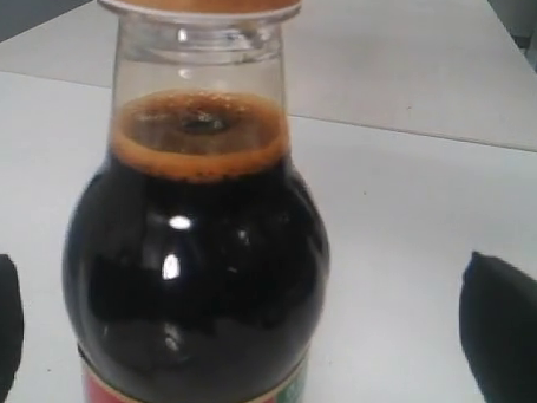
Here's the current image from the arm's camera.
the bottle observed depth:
5 in.
